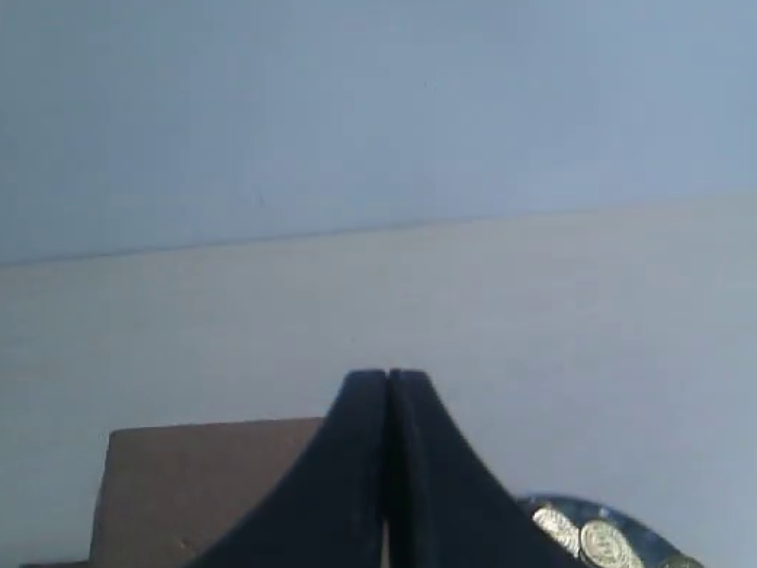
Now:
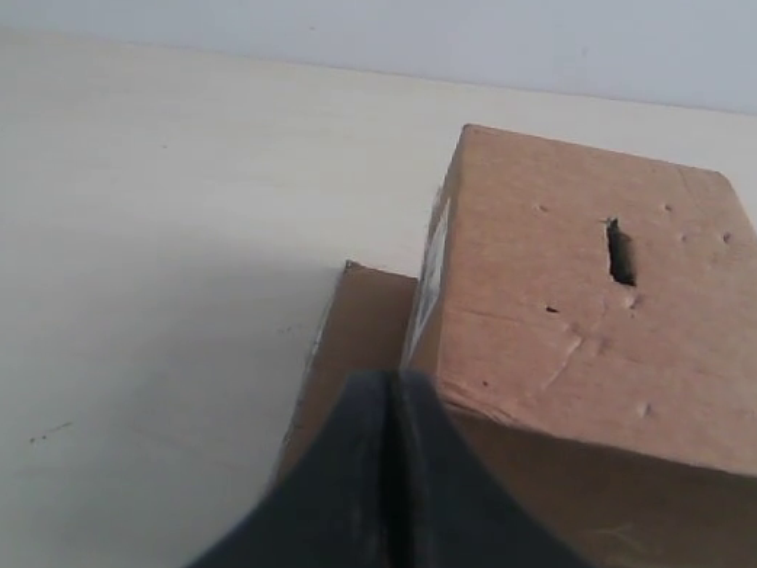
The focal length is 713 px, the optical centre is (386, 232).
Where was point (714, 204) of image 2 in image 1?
hidden
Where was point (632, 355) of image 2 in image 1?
out of view
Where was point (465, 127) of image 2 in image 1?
[108, 438]
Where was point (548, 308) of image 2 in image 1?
out of view
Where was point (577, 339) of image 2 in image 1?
out of view
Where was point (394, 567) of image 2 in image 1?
on the gripper
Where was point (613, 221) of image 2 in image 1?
hidden
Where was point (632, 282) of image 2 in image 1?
out of view
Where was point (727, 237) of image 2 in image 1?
hidden
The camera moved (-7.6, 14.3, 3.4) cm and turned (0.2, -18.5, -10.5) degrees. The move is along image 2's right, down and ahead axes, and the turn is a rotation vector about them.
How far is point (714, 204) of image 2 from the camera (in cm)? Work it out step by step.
In image 1: hidden, so can't triangulate
Depth ≈ 33.3 cm
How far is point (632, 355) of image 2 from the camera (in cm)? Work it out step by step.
In image 1: out of view, so can't triangulate
Depth ≈ 24.1 cm
